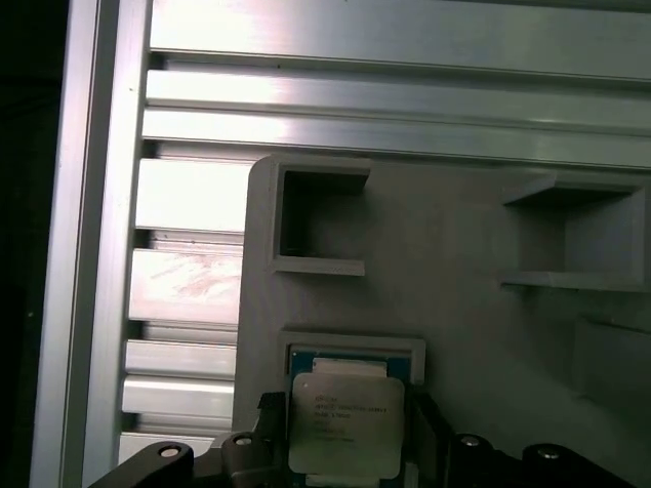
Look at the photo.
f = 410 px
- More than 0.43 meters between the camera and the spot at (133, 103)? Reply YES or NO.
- NO
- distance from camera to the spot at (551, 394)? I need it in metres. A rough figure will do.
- 0.17 meters
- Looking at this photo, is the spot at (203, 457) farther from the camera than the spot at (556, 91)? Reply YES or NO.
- NO
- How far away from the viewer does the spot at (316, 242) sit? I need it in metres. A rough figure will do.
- 0.17 meters
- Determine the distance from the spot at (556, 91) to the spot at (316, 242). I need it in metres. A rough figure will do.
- 0.13 meters
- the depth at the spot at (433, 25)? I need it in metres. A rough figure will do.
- 0.18 meters
